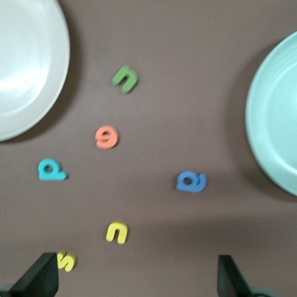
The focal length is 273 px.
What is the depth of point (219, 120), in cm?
32.4
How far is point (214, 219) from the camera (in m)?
0.34
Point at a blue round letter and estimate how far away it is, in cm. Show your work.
Position in the image: (191, 181)
Edge pixels: (176, 179), (206, 184)
Apparent size = √((206 - 176)² + (184 - 179)²) = 30 px
Actual size ≈ 3.6 cm
Depth = focal length · actual size / apparent size = 273 · 3.6 / 30 = 32.8 cm
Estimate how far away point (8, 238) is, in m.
0.34
